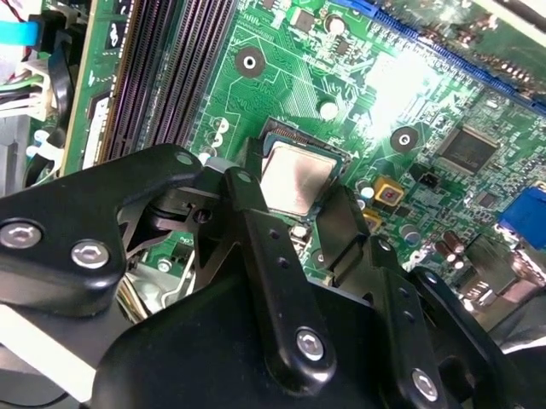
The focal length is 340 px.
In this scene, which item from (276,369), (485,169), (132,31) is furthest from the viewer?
(485,169)

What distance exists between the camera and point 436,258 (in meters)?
0.18

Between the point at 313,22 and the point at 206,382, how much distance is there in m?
0.12

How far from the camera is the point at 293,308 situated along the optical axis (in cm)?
7.0

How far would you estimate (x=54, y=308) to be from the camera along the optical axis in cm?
6.1

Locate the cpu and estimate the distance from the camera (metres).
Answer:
[294,178], 0.155 metres

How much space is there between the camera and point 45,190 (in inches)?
2.87

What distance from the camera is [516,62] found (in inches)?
3.42

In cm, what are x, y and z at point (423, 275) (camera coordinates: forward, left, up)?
(11.9, -5.3, -2.6)

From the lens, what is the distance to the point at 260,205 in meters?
0.10

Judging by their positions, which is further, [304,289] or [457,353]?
[457,353]

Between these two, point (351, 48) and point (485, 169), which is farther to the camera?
point (485, 169)

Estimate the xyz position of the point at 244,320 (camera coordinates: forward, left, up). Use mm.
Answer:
(69, 6, -24)

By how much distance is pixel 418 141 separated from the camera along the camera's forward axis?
15.1 cm

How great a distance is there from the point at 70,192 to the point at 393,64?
124 mm

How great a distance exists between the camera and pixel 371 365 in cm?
7.4

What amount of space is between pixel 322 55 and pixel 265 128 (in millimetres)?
38

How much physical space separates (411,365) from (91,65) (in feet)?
0.40
